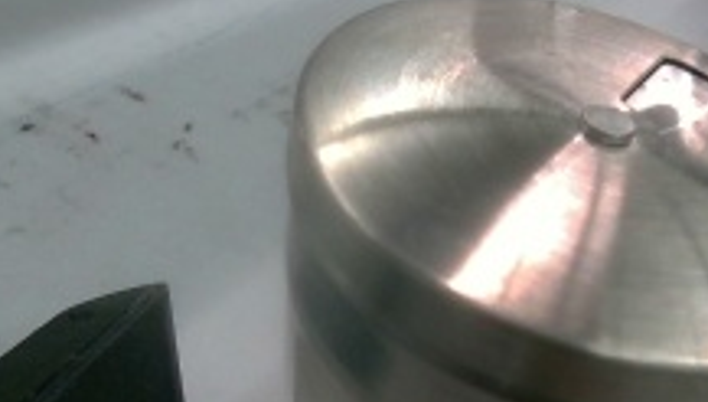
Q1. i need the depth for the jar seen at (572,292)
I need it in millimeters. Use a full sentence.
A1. The jar seen at (572,292) is at a depth of 41 mm.

